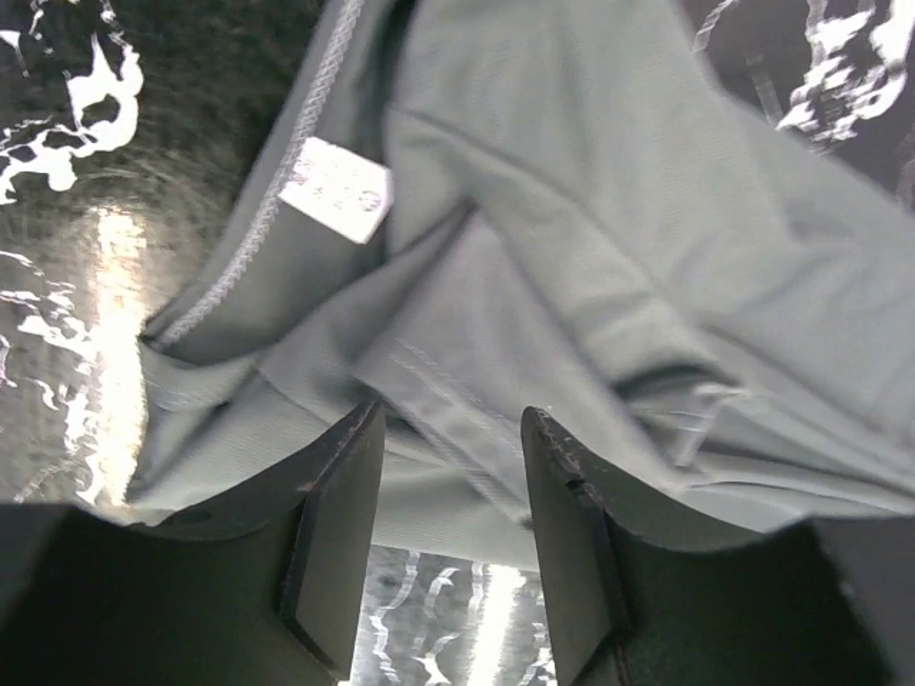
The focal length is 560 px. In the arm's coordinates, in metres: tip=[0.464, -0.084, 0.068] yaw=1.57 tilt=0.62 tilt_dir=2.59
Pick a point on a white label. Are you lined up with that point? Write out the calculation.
White label: at (338, 186)
Going straight down, the gripper lands at: (398, 352)
Gap right in the picture ≈ -0.018 m
Gap up in the picture ≈ 0.057 m
Picture right, in the arm's axes = (cos(yaw), sin(yaw)) = (cos(1.57), sin(1.57)) = (0.001, 1.000)
Picture up, in the arm's axes = (-sin(yaw), cos(yaw)) = (-1.000, 0.001)
Move = gap right × picture right + gap up × picture up = -0.018 × (0.001, 1.000) + 0.057 × (-1.000, 0.001) = (-0.057, -0.018) m
Target = tip + move = (0.464, -0.084) + (-0.057, -0.018) = (0.407, -0.102) m
Distance to move = √((-0.057)² + (-0.018)²) = 0.060 m
Lined up (within 0.02 m)? 0.060 ≥ 0.02, so no
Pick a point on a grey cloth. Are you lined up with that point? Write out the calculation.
Grey cloth: at (605, 250)
Going straight down, the gripper lands at: (398, 352)
Gap right in the picture ≈ 0.083 m
Gap up in the picture ≈ 0.032 m
Picture right, in the arm's axes = (cos(yaw), sin(yaw)) = (cos(1.57), sin(1.57)) = (0.001, 1.000)
Picture up, in the arm's axes = (-sin(yaw), cos(yaw)) = (-1.000, 0.001)
Move = gap right × picture right + gap up × picture up = 0.083 × (0.001, 1.000) + 0.032 × (-1.000, 0.001) = (-0.032, 0.083) m
Target = tip + move = (0.464, -0.084) + (-0.032, 0.083) = (0.432, -0.001) m
Distance to move = √((-0.032)² + 0.083²) = 0.089 m
Lined up (within 0.02 m)? 0.089 ≥ 0.02, so no
